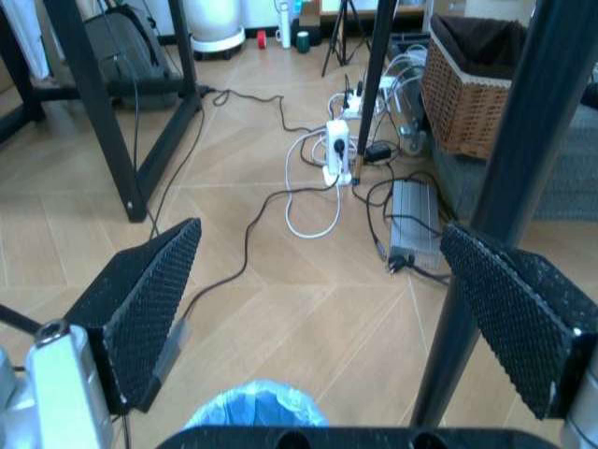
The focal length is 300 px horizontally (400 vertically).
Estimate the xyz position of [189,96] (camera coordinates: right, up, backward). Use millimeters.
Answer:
(-541, 480, -1507)

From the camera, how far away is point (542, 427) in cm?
58.3

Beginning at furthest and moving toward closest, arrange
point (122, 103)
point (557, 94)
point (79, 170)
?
point (122, 103) → point (79, 170) → point (557, 94)

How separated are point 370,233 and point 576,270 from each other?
0.544 m

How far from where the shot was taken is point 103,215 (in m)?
1.083

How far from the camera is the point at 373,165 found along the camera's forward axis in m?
1.178

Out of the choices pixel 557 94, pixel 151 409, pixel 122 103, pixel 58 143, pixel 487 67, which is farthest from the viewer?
pixel 122 103

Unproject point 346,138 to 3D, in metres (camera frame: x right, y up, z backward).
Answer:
(0.168, 0.223, -1.046)

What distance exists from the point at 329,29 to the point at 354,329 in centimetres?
189.0

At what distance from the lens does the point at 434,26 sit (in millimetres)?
1039

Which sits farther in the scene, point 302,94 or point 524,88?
point 302,94

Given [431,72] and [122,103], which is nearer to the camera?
[431,72]

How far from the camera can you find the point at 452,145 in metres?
0.920

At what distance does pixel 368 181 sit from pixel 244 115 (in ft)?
2.371

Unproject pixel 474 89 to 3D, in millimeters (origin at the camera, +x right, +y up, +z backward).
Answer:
(483, 279, -826)

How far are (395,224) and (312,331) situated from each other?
0.355m

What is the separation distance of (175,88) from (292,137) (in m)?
0.667

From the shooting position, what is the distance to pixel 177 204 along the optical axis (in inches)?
43.25

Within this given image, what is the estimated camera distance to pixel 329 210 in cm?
102.7

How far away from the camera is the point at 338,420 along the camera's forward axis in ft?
2.011

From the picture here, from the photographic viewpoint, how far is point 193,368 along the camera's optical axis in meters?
0.707

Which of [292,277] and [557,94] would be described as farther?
[292,277]

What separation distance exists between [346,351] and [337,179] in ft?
1.477
